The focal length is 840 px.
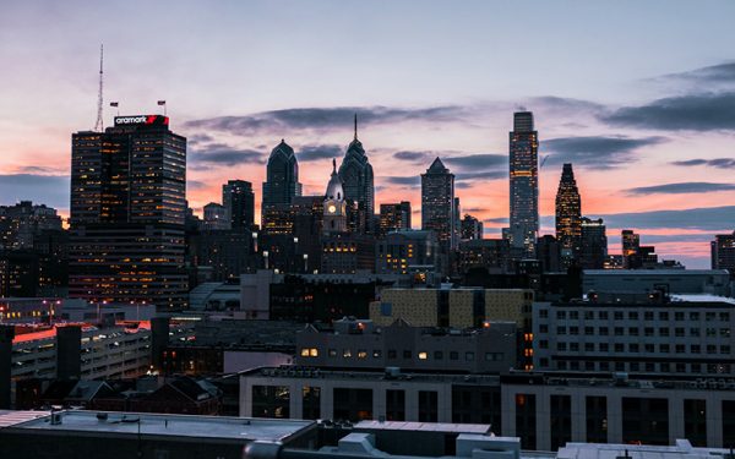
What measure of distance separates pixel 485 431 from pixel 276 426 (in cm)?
1612

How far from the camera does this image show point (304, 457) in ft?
36.8

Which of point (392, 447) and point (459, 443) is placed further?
point (392, 447)

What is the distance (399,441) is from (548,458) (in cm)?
876

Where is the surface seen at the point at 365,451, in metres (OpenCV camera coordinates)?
(-0.09, 11.30, 42.75)

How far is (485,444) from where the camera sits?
39781mm

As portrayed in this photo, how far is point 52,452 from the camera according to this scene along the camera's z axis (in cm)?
4803

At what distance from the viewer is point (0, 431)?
4828 cm

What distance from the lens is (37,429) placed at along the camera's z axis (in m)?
48.4

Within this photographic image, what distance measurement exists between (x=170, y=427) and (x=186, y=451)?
4.01 m

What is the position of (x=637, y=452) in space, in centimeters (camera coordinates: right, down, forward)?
(1346, 1111, 4178)

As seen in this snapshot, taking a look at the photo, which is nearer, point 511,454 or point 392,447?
point 511,454

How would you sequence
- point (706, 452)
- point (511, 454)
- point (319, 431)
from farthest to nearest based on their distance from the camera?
point (319, 431) → point (706, 452) → point (511, 454)

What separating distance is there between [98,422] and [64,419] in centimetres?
275

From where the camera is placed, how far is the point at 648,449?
43.5 m

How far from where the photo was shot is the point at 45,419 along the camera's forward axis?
51844mm

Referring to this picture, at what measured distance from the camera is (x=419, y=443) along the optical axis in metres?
49.4

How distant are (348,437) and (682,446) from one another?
18619 millimetres

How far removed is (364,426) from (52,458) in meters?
18.1

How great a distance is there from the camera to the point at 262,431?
158ft

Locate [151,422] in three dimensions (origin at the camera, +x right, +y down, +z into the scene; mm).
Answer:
(-13271, 11880, 51469)

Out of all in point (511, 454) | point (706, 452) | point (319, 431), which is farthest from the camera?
point (319, 431)

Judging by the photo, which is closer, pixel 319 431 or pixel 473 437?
pixel 473 437
